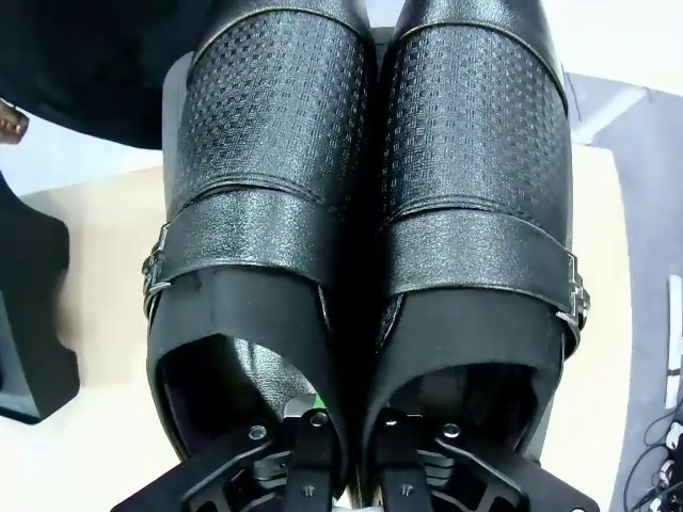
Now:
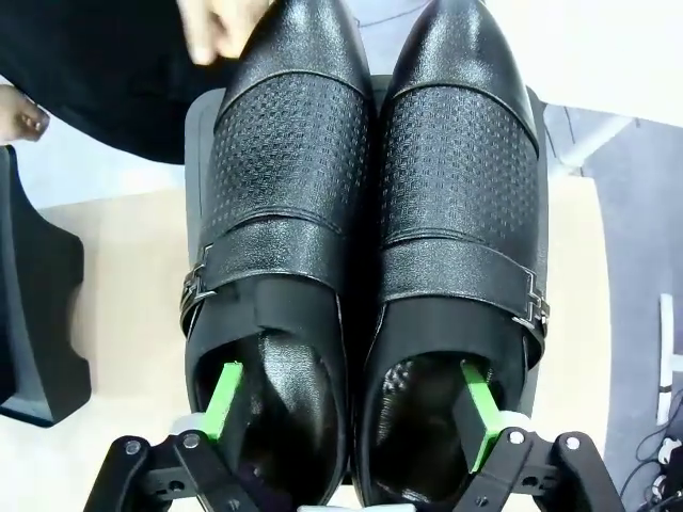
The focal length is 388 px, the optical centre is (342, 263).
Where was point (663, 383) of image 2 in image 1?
[671, 366]
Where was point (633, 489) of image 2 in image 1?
[641, 473]
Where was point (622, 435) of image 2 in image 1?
[631, 419]
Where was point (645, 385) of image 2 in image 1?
[653, 369]
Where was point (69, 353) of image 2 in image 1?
[55, 345]
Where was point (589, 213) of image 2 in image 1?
[609, 187]
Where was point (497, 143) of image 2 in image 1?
[519, 90]
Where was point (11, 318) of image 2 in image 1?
out of view
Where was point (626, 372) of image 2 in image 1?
[635, 355]
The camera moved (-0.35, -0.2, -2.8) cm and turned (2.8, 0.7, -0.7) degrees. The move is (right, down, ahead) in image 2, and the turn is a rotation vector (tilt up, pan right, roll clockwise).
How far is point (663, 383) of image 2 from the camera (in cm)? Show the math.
In image 1: (671, 366)
Lens distortion: too large to triangulate
Estimated depth ~ 96.9 cm
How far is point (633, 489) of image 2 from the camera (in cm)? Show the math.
In image 1: (641, 473)
Lens distortion: too large to triangulate
Estimated depth ~ 92.8 cm
